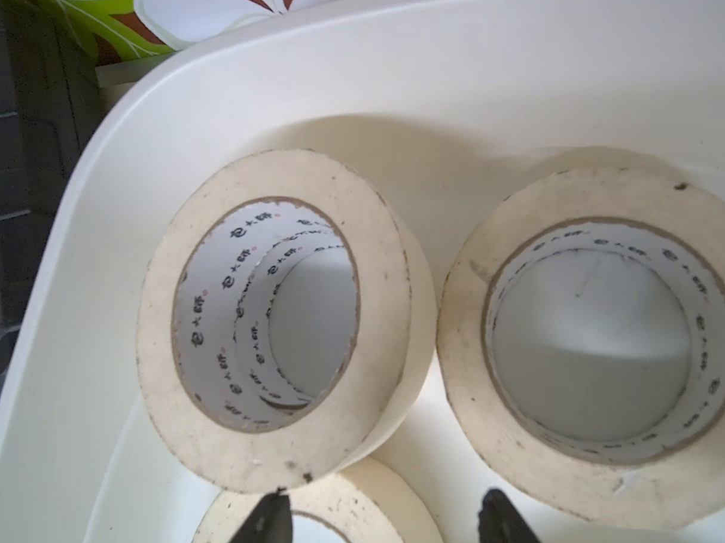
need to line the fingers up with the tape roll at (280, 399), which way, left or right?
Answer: Left.
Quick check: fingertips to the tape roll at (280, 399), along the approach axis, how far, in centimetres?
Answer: Approx. 8.2cm.
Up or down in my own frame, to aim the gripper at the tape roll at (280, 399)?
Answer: Down.
